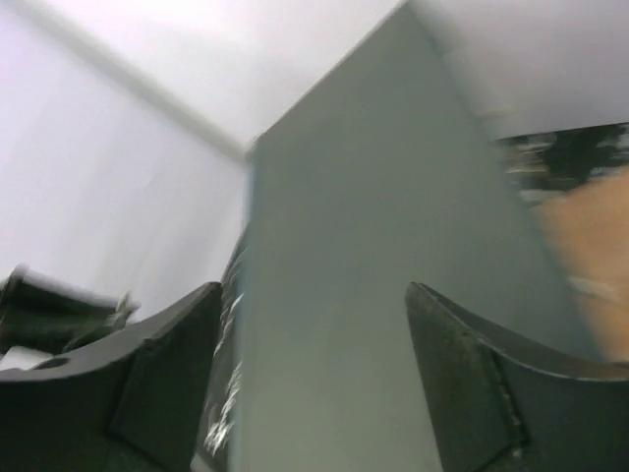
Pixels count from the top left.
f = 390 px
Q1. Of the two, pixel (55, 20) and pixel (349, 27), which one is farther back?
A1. pixel (55, 20)

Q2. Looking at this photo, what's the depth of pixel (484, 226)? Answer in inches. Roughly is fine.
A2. 9

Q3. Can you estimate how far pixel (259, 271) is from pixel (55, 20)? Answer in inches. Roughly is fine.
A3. 31

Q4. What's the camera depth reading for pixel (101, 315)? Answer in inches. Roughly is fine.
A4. 17

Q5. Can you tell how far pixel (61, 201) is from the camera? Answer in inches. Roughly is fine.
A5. 33

